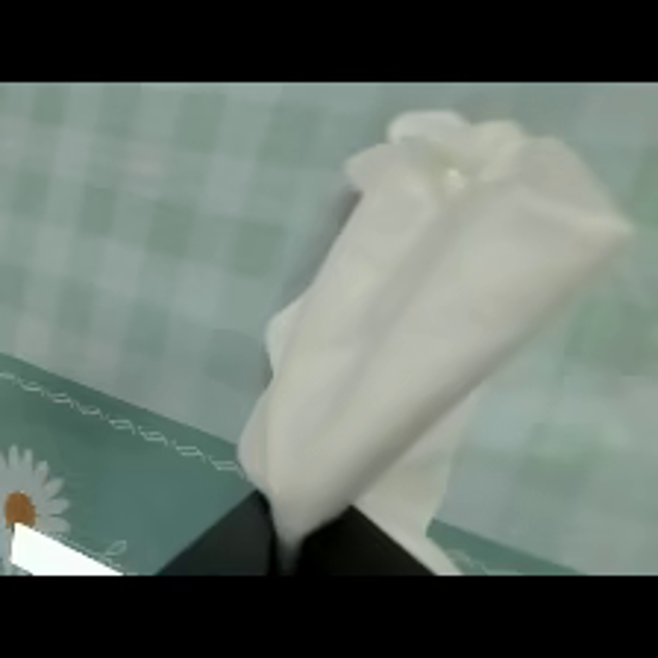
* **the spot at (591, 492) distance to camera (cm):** 40
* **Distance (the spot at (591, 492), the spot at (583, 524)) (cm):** 2
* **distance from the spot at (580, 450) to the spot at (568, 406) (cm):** 3
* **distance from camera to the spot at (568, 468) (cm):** 40
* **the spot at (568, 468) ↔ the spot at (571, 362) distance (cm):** 6
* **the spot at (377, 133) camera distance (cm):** 42
